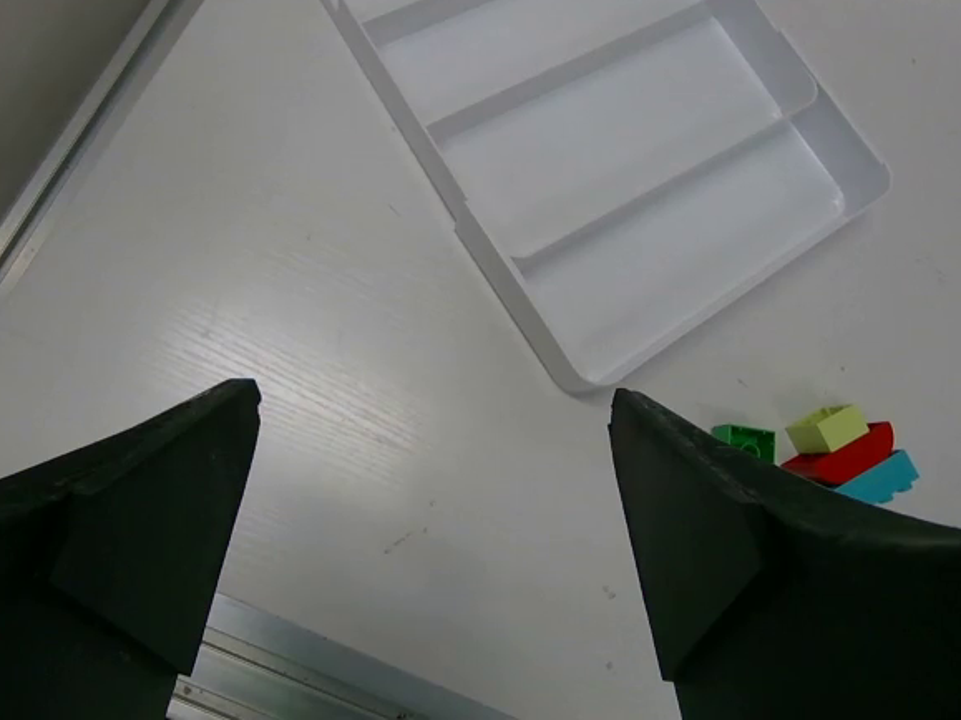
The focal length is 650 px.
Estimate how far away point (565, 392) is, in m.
0.41
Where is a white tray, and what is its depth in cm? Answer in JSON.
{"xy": [631, 148], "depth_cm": 44.8}
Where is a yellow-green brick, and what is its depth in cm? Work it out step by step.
Location: (830, 428)
Opposite edges: (796, 446), (861, 413)
Apparent size = √((861 − 796)² + (446 − 413)²) = 73 px
Actual size ≈ 4.3 cm
Distance = focal length × actual size ÷ apparent size = 650 × 4.3 ÷ 73 = 38.3 cm
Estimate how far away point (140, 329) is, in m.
0.38
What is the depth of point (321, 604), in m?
0.36
